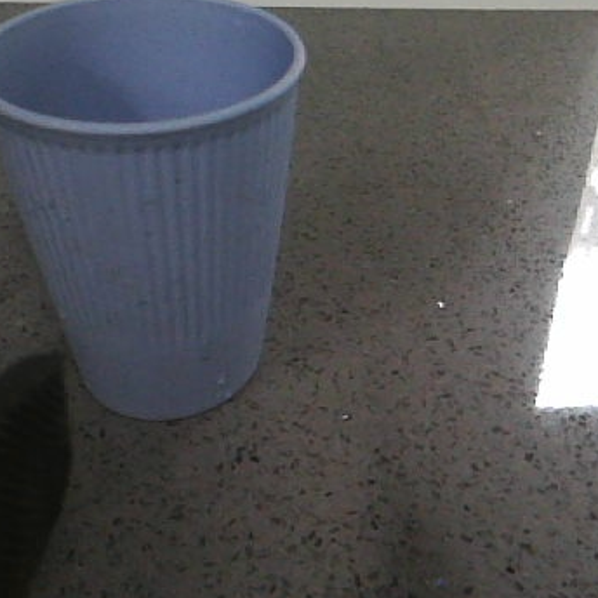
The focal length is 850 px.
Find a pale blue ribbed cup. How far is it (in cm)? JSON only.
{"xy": [139, 106], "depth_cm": 26.5}
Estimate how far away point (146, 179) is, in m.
0.195
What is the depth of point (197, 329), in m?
0.231
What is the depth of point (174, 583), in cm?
21.3
